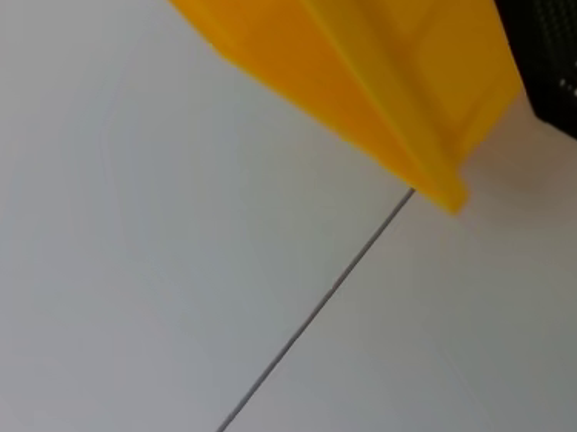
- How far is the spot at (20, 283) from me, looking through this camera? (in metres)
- 0.480 m
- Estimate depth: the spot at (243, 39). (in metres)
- 0.410 m
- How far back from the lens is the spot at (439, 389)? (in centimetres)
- 37.4 cm
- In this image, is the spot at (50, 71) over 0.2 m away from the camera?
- yes
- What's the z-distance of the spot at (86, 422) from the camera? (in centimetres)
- 43.6 cm
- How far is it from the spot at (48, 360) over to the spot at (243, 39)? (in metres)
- 0.182 m
